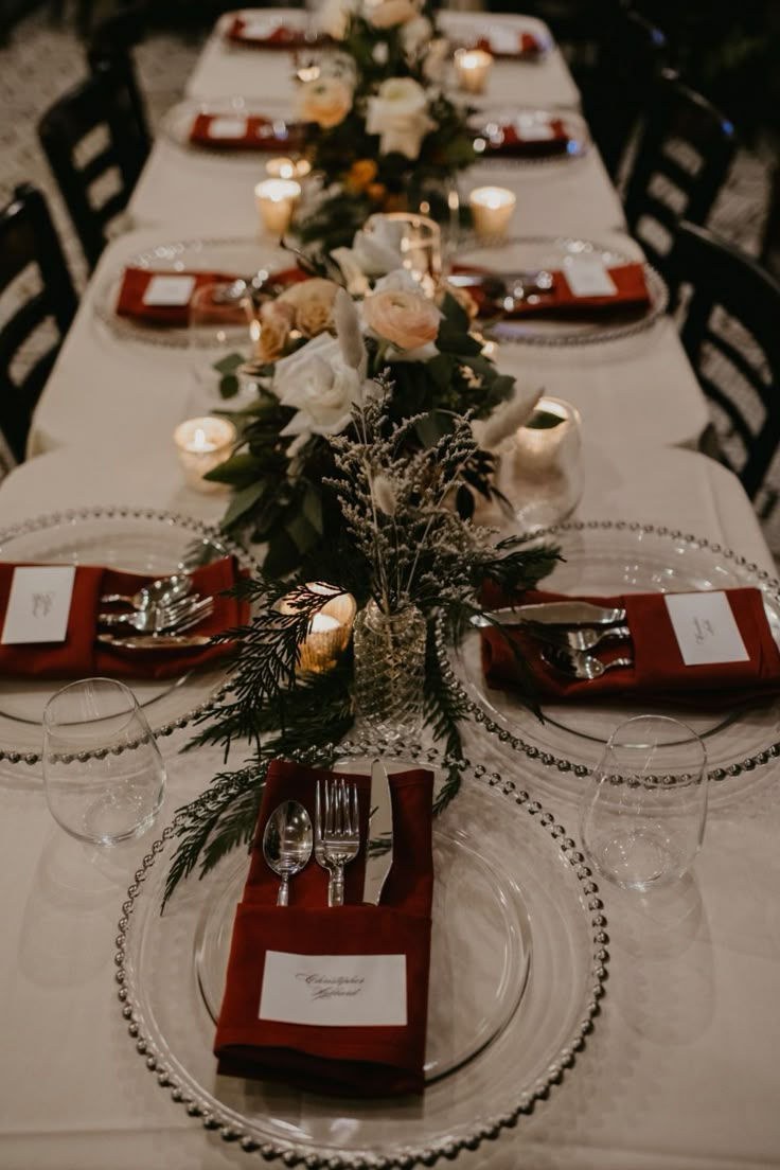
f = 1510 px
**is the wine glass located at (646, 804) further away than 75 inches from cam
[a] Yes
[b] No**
b

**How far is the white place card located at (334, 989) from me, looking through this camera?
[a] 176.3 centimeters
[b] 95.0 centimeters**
b

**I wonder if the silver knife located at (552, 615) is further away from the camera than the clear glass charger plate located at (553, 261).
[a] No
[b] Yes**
a

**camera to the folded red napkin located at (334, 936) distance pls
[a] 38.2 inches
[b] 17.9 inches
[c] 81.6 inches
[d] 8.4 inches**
a

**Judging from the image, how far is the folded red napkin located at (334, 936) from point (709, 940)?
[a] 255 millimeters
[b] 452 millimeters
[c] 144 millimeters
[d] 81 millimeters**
a

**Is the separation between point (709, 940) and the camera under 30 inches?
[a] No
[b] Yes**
a

